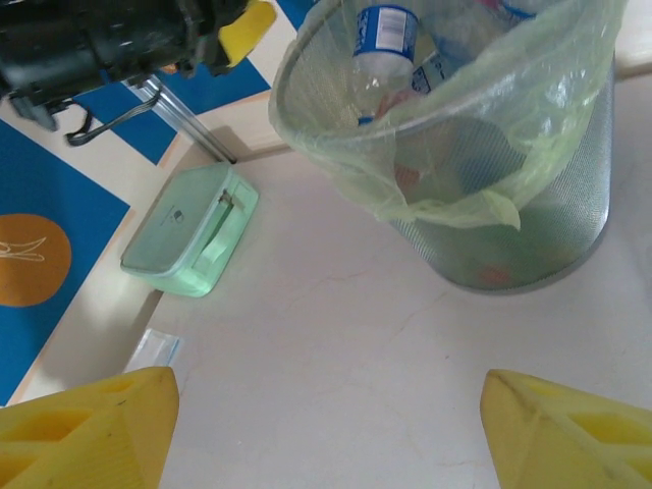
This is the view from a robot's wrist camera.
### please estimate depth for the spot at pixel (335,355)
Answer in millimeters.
Approximately 516 mm.

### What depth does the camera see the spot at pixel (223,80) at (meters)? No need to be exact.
Depth: 0.78 m.

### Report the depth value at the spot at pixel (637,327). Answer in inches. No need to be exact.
It's roughly 14 in from the lens.

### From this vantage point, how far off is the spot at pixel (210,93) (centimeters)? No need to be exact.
I'd say 83 cm.

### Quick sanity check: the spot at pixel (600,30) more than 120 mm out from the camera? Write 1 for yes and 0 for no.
1

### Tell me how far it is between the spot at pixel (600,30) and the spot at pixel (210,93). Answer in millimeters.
I'd say 753 mm.

